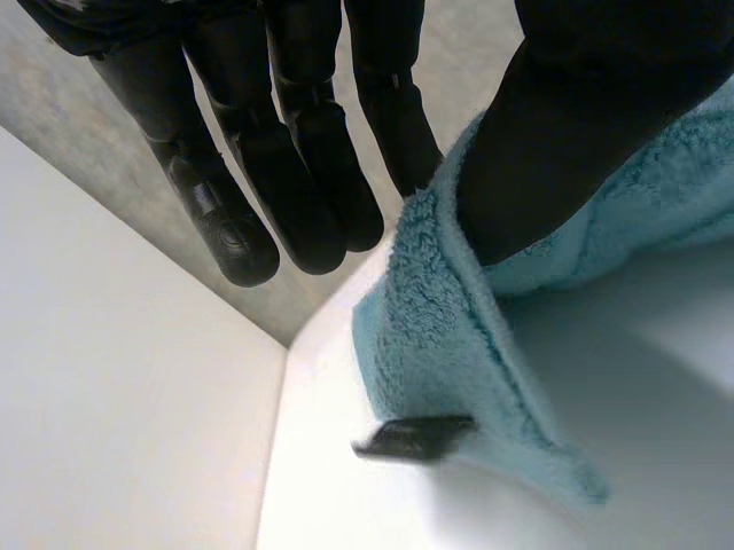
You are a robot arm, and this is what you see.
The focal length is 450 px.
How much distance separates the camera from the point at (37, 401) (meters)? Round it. 0.31
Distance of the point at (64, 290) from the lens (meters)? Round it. 0.41
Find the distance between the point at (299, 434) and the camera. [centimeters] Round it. 41
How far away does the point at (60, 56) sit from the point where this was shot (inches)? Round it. 21
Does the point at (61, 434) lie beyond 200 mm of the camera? yes
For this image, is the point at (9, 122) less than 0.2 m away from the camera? no
